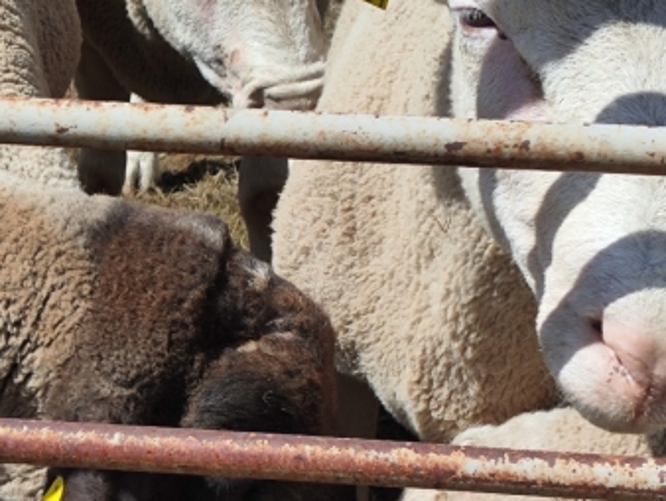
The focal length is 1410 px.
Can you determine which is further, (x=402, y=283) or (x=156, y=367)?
(x=402, y=283)

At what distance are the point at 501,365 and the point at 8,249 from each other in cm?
106

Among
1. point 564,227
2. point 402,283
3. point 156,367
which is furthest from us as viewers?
point 402,283

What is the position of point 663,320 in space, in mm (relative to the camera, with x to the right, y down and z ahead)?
(445, 95, 1915)

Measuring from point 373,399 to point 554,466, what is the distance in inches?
70.0

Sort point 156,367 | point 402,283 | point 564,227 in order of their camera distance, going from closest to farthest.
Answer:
1. point 564,227
2. point 156,367
3. point 402,283

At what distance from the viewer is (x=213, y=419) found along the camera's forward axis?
2523mm

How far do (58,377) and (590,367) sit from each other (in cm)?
101

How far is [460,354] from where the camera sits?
2969mm

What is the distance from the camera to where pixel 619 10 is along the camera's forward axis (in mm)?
2166

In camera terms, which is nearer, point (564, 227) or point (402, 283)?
point (564, 227)

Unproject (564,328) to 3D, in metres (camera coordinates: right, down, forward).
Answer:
(0.34, 0.11, 2.05)

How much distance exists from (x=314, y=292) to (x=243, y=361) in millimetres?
726

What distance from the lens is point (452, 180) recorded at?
281 centimetres

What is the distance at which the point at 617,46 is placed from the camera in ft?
7.03

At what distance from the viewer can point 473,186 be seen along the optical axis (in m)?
2.63

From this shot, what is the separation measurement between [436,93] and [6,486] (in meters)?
1.15

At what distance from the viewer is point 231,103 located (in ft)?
14.7

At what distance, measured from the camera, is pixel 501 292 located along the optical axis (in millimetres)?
2860

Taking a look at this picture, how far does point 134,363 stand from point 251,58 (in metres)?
2.00

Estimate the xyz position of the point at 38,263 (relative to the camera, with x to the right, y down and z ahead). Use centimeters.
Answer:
(-54, 2, 256)

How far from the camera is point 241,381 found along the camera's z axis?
255 cm

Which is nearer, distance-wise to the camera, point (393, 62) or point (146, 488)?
point (146, 488)
